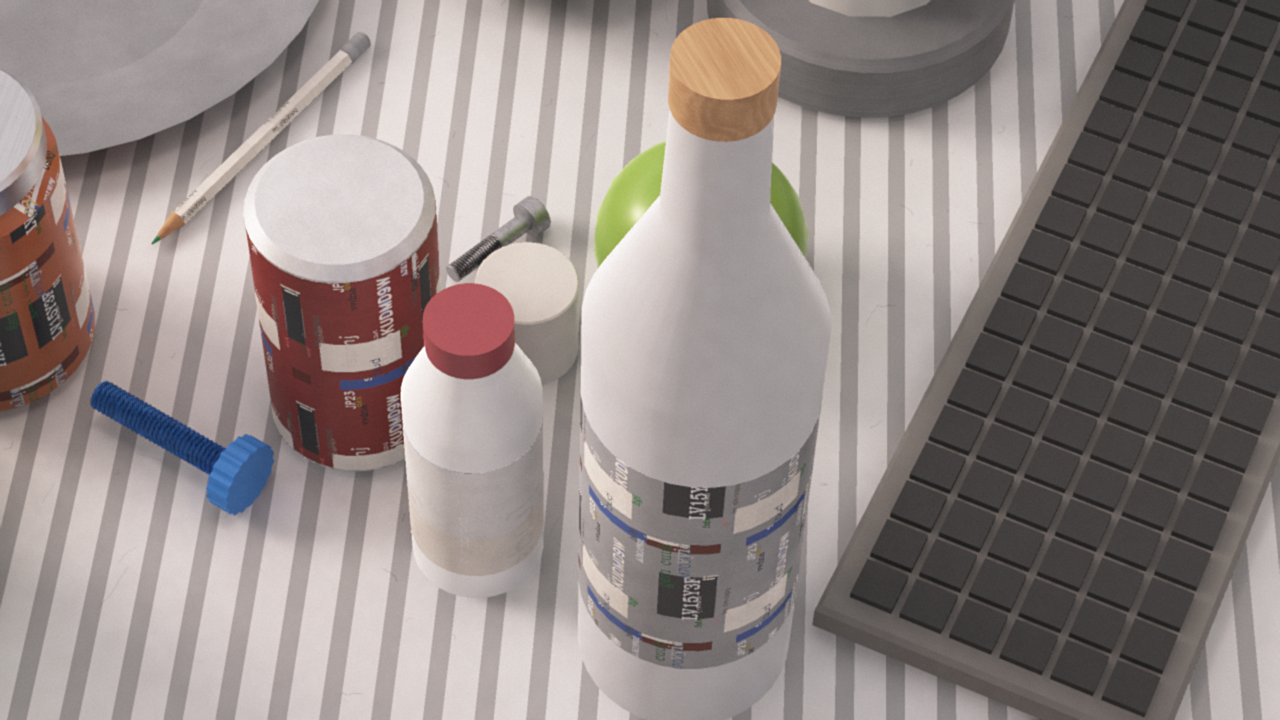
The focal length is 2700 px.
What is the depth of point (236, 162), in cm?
108.6
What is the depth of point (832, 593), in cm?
96.4
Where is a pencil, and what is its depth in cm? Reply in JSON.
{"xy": [264, 134], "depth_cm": 109.5}
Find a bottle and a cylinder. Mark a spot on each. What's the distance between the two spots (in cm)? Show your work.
Bottle: pixel (473, 446), depth ≈ 90.0 cm
Cylinder: pixel (538, 303), depth ≈ 100.6 cm
Offset in the image plane ≈ 5.3 cm
Depth offset = 100.6 − 90.0 = 10.6 cm
Distance = √(offset in the image plane² + depth offset²) = √(5.3² + 10.6²) = 11.9 cm
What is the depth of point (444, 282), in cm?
106.2
